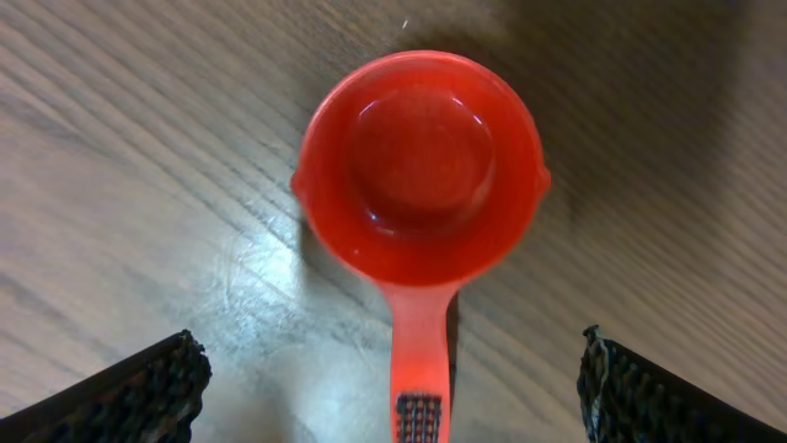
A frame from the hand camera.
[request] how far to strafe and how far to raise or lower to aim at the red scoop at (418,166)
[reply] Right 0.8 cm, up 3.1 cm
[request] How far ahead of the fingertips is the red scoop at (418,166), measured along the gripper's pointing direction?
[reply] Around 5.5 cm
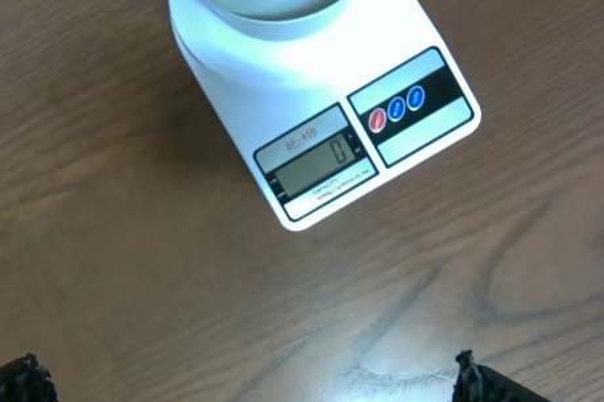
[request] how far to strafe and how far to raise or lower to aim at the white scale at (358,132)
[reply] Right 6.8 cm, up 1.1 cm
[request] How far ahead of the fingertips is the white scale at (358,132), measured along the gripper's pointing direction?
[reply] Around 21.4 cm
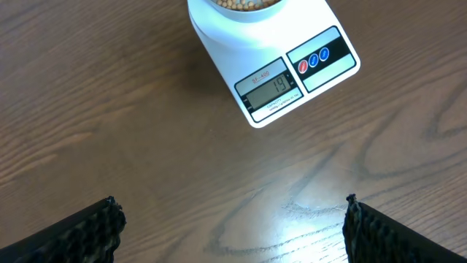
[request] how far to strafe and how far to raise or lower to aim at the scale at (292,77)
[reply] Right 6.9 cm, up 0.7 cm
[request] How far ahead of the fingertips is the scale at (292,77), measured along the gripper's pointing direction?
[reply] Around 21.3 cm
